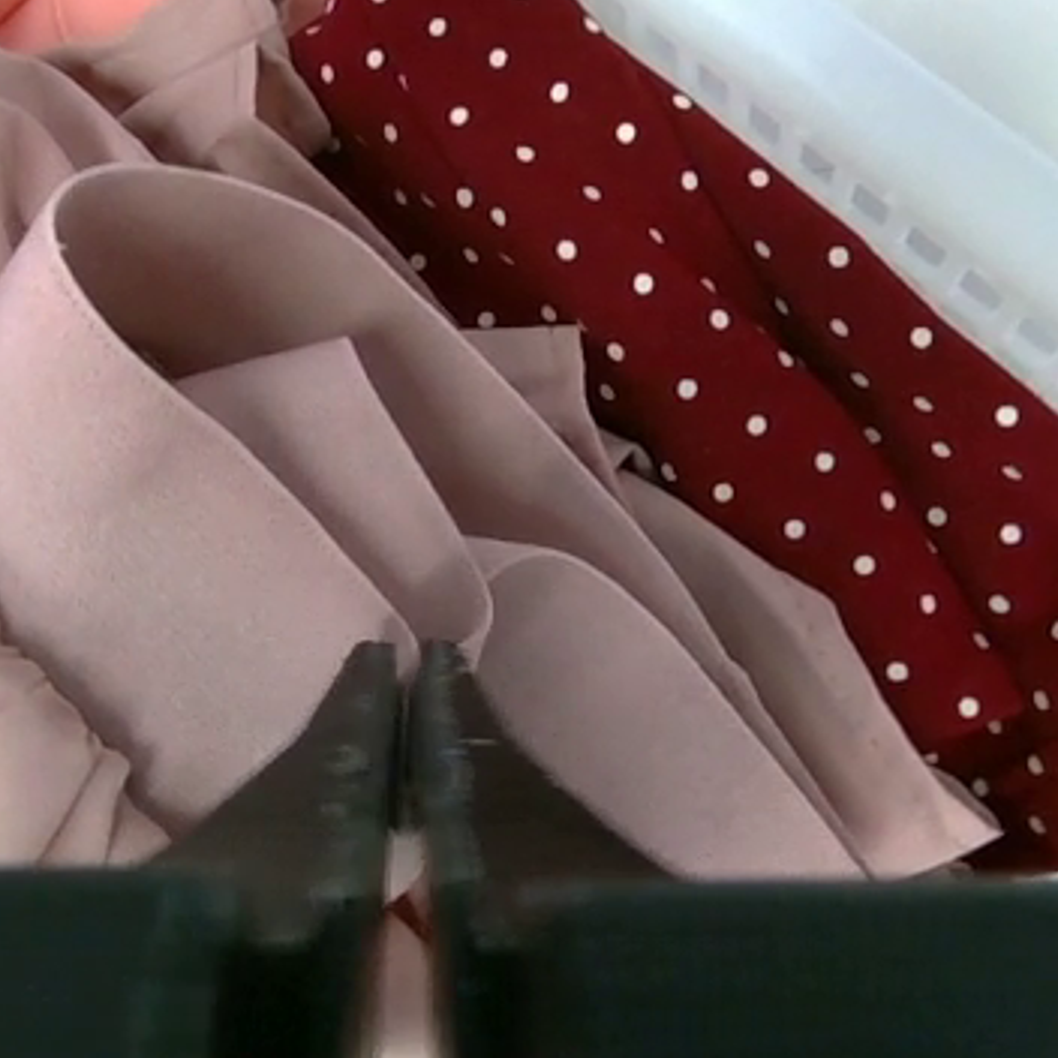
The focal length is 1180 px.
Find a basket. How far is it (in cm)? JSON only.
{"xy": [1011, 190], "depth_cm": 16.3}
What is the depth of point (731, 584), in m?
0.184
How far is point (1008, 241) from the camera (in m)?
0.163
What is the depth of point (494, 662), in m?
0.166
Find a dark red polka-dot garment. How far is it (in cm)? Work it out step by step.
Location: (801, 434)
Edge pixels: (658, 475), (883, 263)
Size in the image = √((883 − 658)² + (475 − 263)²) = 309 px
Actual size ≈ 4.8 cm
Distance from the camera = focal length × actual size ÷ size in the image = 1180 × 4.8 ÷ 309 = 18.3 cm
